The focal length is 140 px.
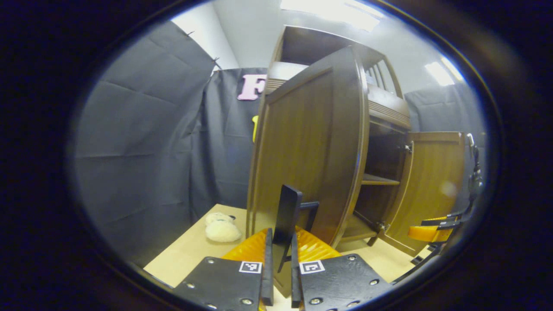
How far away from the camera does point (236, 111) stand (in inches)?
32.72

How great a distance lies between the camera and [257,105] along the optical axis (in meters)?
0.841
